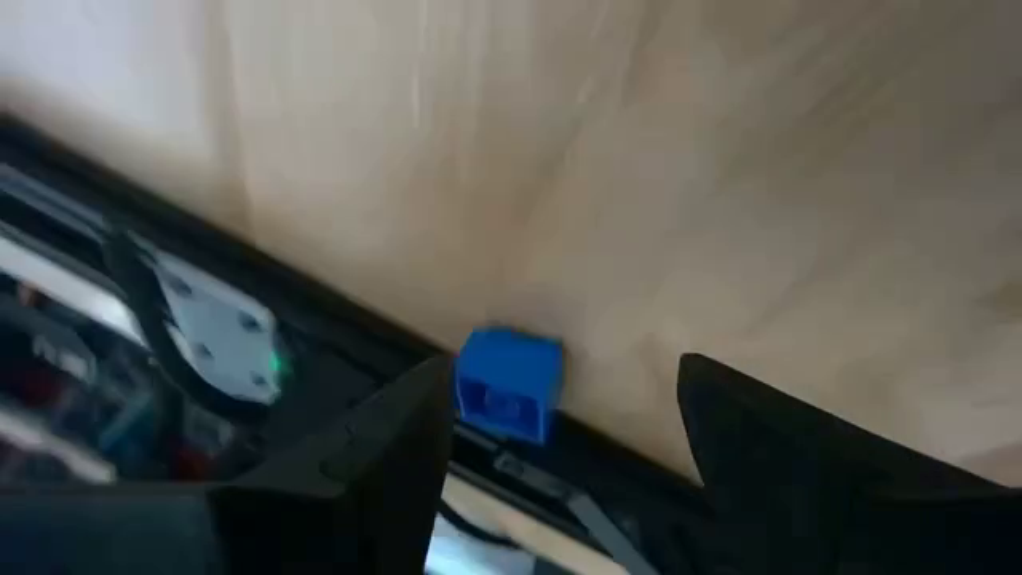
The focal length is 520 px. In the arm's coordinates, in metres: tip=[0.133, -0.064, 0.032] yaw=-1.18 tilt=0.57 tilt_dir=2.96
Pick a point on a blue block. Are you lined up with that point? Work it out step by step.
Blue block: at (508, 380)
Spot straight below the gripper: (609, 242)
Error right in the image ~ -0.023 m
Error up in the image ~ -0.049 m
Image right, in the arm's axes = (cos(yaw), sin(yaw)) = (cos(-1.18), sin(-1.18)) = (0.381, -0.925)
Image up, in the arm's axes = (-sin(yaw), cos(yaw)) = (0.925, 0.381)
Move = error right * image right + error up * image up = -0.023 * (0.381, -0.925) + (-0.049) * (0.925, 0.381) = (-0.054, 0.003) m
Target = tip + move = (0.133, -0.064) + (-0.054, 0.003) = (0.079, -0.061) m
Distance to move = sqrt((-0.054)**2 + 0.003**2) = 0.054 m
Lined up (within 0.02 m)? 0.054 >= 0.02, so no
